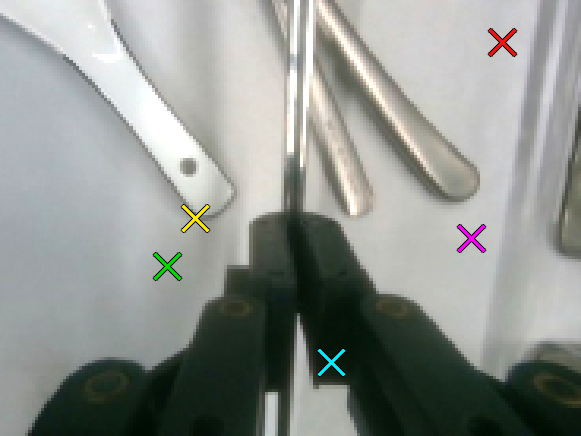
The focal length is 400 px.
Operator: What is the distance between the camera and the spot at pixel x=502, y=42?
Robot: 16.4 centimetres
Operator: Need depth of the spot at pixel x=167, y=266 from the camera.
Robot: 14.1 centimetres
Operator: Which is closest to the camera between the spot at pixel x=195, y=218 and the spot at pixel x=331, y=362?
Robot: the spot at pixel x=331, y=362
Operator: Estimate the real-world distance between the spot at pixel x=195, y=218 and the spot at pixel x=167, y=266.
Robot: 2.0 centimetres
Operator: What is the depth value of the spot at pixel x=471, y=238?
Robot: 17.1 centimetres
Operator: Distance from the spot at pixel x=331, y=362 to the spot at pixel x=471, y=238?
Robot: 11.8 centimetres
